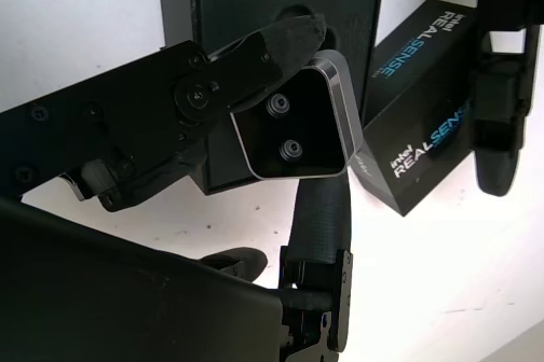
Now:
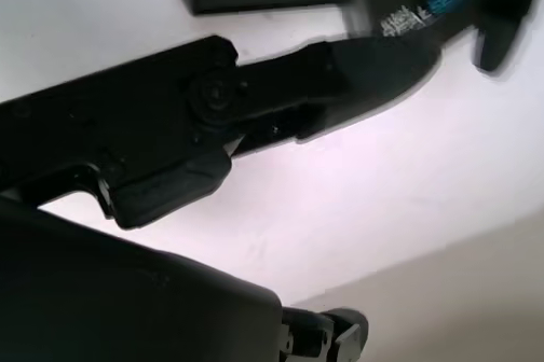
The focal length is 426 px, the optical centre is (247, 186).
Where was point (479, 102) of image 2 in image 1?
[492, 203]
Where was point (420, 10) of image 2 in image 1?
[421, 141]
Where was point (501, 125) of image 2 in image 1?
[519, 219]
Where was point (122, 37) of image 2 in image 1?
[134, 218]
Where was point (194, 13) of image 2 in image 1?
[207, 190]
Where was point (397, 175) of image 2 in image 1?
[429, 289]
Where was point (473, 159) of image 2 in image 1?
[500, 257]
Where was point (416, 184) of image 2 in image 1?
[449, 294]
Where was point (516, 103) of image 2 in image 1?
[527, 196]
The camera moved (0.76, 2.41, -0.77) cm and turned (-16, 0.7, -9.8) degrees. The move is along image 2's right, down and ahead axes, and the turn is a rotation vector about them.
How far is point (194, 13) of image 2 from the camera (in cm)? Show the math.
Match in image 1: (207, 190)
Lens distortion: small
With the camera's turn undone = (207, 190) rotated by (16, -0.7, 9.8) degrees = (210, 61)
Disparity in y = 61 - 13 = 48 px
Pixels from centre = 61 - 186 = -125 px
Depth = (focal length * move down - pixels from centre * move ahead) / disparity = (426 * 2.41 - (-125) * (-0.77)) / 48 = (1026.66 - 96.25) / 48 = 930.41 / 48 = 19.4 cm
